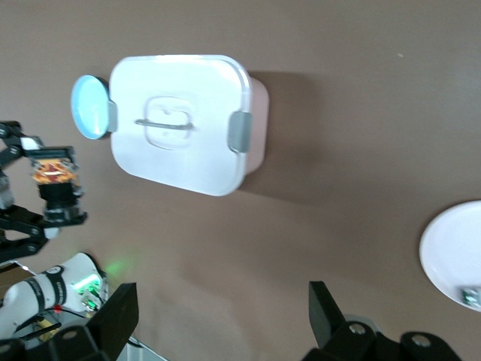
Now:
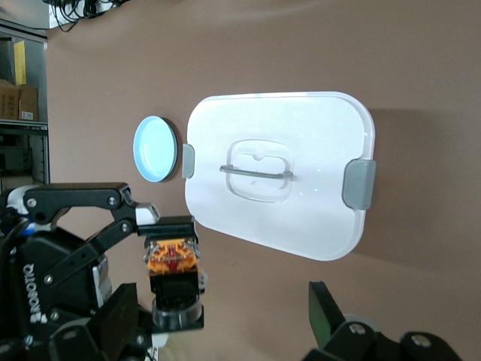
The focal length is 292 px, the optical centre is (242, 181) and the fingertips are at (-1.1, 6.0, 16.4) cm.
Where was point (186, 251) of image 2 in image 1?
[62, 168]
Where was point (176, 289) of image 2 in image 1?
[57, 194]
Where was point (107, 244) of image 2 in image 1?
[1, 162]
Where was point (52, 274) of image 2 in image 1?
out of view
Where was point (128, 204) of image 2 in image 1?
[16, 135]
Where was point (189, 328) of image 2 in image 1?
[73, 223]
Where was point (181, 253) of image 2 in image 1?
[59, 169]
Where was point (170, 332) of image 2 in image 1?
[58, 226]
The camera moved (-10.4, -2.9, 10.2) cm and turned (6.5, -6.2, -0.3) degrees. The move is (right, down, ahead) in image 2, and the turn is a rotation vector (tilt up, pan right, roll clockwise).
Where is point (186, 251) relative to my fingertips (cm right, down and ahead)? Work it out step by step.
Match in image 1: (62, 168)
Lens distortion: small
Without the rotation = (62, 168) rotated by (-6.5, 6.2, 0.3) degrees = (103, 200)
Shift in x = 103 − 186 = -83 px
Pixels from centre = 103 − 242 = -139 px
Depth = (focal length × move right − pixels from centre × move ahead) / shift = (292 × (-10.4) − (-139) × 10.2) / (-83) = (-3036.8 − (-1417.8)) / (-83) = -1619 / (-83) = 19.5 cm
Right of the camera = (x − centre x) × depth / focal length = (186 − 242) × 19.5 / 292 = -3.7 cm
Down from the camera = (y − centre y) × depth / focal length = (251 − 181) × 19.5 / 292 = 4.7 cm
From the fingertips = (right, down, depth) − fingertips = (-3.7, 4.7, 19.5) − (-1.1, 6.0, 16.4) = (-2.6, -1.3, 3.1) cm
Between the fingers? no
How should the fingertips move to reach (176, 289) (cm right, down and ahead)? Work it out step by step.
Match in image 1: (57, 194)
Lens distortion: small
Without the rotation = (57, 194) rotated by (-6.5, 6.2, 0.3) degrees = (97, 225)
Shift in x = 97 − 176 = -79 px
Pixels from centre = 97 − 242 = -145 px
Depth = (focal length × move right − pixels from centre × move ahead) / shift = (292 × (-10.4) − (-145) × 10.2) / (-79) = (-3036.8 − (-1479)) / (-79) = -1557.8 / (-79) = 19.7 cm
Right of the camera = (x − centre x) × depth / focal length = (176 − 242) × 19.7 / 292 = -4.5 cm
Down from the camera = (y − centre y) × depth / focal length = (289 − 181) × 19.7 / 292 = 7.3 cm
From the fingertips = (right, down, depth) − fingertips = (-4.5, 7.3, 19.7) − (-1.1, 6.0, 16.4) = (-3.4, 1.3, 3.3) cm
Between the fingers? no
